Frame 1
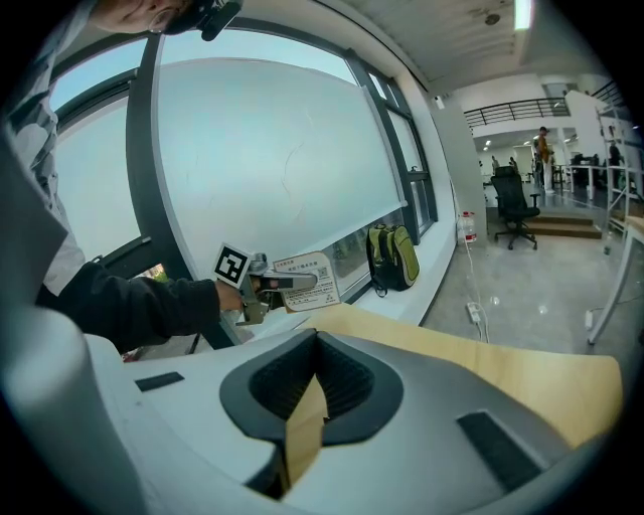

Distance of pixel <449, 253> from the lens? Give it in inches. about 52.7 inches
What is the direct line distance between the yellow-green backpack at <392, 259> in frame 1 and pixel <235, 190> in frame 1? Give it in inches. about 33.3 inches
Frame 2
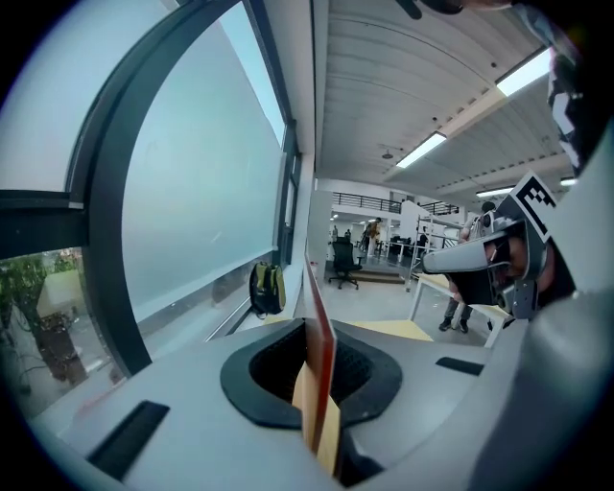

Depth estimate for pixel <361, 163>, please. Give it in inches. about 121.1 inches
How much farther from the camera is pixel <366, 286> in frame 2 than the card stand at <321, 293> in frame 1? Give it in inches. 104.9 inches
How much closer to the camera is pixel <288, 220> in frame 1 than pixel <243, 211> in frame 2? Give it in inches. 9.9 inches
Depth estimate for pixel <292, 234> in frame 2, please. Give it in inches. about 105.8 inches
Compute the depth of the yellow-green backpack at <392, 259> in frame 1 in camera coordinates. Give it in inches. about 31.6 inches
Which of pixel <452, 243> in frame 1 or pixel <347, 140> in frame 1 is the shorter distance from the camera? pixel <347, 140> in frame 1
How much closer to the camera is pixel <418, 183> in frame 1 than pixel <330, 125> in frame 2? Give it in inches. 11.8 inches
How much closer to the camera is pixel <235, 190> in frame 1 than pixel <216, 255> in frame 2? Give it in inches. 6.2 inches
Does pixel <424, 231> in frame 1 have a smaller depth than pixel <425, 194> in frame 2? yes
